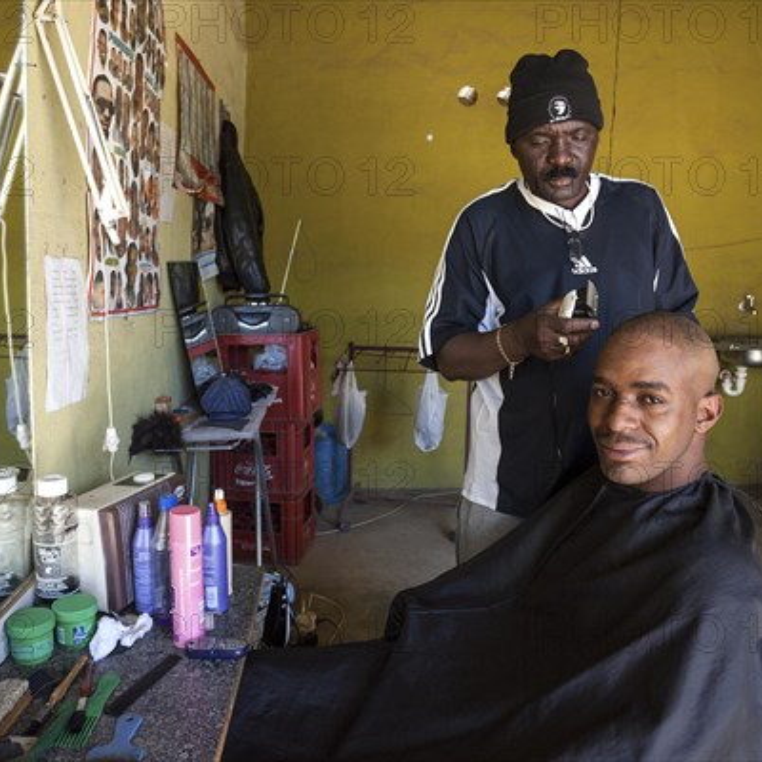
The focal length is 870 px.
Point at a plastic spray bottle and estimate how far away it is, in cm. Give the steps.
Position in the image: (162, 562)
Edges: (160, 625), (166, 494)
Size in pixels = √((166 − 160)² + (625 − 494)²) = 131 px
True size ≈ 20.6 cm
Depth = focal length × true size / size in pixels = 870 × 20.6 / 131 = 136.8 cm
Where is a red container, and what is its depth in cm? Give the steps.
Position in the image: (275, 458)
Edges: (212, 482), (313, 448)
Size in pixels = √((313 − 212)² + (482 − 448)²) = 107 px
True size ≈ 35.6 cm
Depth = focal length × true size / size in pixels = 870 × 35.6 / 107 = 289.5 cm
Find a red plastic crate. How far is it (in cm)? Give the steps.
Position in the image: (286, 380)
Edges: (220, 336), (320, 402)
Size in pixels = √((320 − 220)² + (402 − 336)²) = 120 px
True size ≈ 40.3 cm
Depth = focal length × true size / size in pixels = 870 × 40.3 / 120 = 292.2 cm
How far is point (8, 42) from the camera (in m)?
1.302
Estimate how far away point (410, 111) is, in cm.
375.4
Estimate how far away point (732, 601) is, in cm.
106.8
